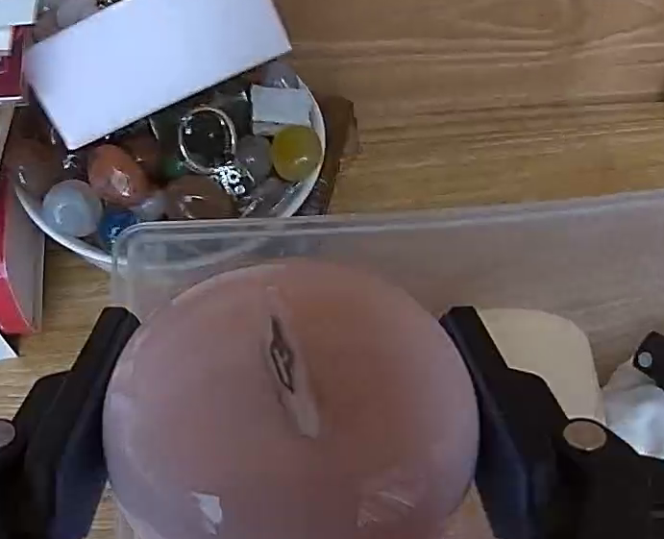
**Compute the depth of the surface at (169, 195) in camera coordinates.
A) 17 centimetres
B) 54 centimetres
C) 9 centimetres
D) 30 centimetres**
A) 17 centimetres

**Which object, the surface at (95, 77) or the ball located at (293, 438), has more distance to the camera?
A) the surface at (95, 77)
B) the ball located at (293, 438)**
A) the surface at (95, 77)

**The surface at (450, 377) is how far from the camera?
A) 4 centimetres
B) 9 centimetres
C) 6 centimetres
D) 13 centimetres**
B) 9 centimetres

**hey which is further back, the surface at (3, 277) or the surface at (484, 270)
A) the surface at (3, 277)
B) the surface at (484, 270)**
B) the surface at (484, 270)

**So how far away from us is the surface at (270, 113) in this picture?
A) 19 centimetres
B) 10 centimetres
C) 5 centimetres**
A) 19 centimetres

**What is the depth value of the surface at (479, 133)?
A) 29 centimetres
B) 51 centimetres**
A) 29 centimetres

